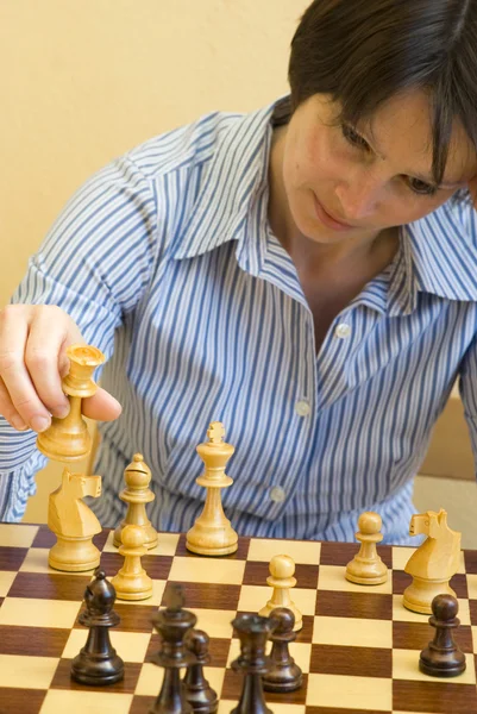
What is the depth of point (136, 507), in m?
1.32
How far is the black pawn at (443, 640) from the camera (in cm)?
114.7
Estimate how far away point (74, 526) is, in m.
1.27
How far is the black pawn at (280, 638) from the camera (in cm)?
111.7
